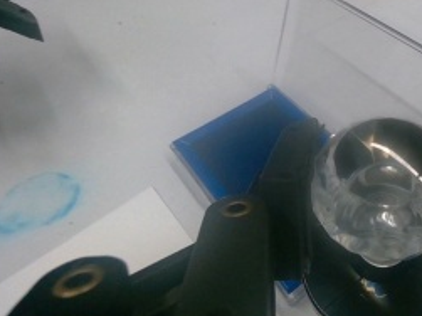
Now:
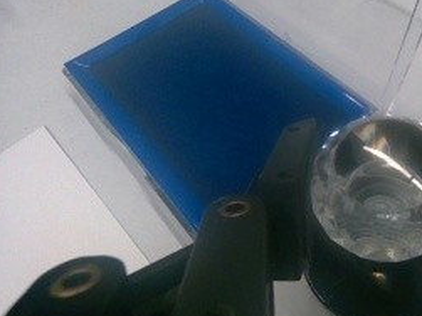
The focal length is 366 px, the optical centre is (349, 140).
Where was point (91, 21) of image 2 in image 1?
[182, 104]
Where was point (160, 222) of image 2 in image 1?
hidden
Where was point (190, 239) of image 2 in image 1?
hidden
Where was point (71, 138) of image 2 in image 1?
[172, 197]
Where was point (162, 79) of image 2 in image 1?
[243, 158]
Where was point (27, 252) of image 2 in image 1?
hidden
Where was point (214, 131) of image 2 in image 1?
hidden
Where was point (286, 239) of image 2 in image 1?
on the gripper
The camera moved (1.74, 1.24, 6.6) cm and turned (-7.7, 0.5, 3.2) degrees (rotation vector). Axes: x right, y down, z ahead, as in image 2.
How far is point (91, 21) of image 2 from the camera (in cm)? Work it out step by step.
Same point in image 1: (182, 104)
Lens distortion: small
Without the rotation = (182, 104) rotated by (7.7, -0.5, -3.2) degrees = (171, 63)
Shift in x = 171 − 91 = 80 px
Pixels from centre = 171 − 349 = -178 px
Depth = (focal length × move right − pixels from centre × move ahead) ÷ shift = (366 × 1.74 − (-178) × 6.6) ÷ 80 = (636.84 − (-1174.8)) ÷ 80 = 1811.64 ÷ 80 = 22.6 cm
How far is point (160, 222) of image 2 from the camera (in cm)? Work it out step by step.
Same point in image 1: hidden, so can't triangulate
Depth ≈ 14.9 cm
